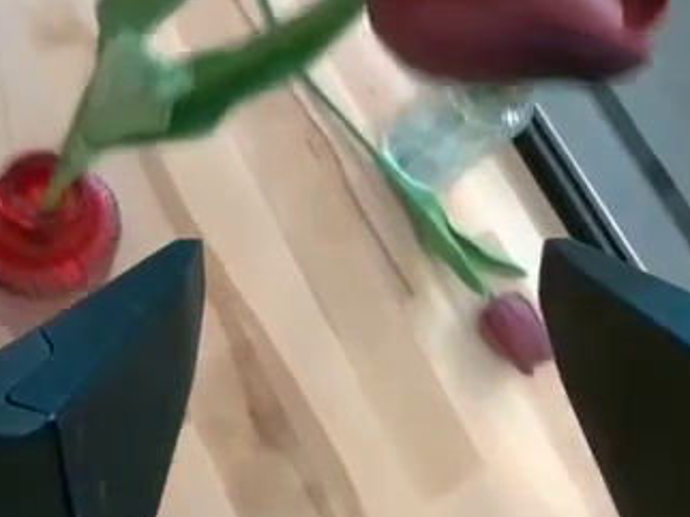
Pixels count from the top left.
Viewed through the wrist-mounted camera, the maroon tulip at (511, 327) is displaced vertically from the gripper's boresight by 17.2 cm down.
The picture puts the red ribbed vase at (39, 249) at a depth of 25.7 cm.
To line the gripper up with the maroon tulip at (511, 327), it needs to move 9.5 cm right.
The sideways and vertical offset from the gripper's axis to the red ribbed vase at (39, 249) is 11.6 cm left and 6.7 cm down.
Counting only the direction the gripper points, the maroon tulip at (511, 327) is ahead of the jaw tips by 23.7 cm.
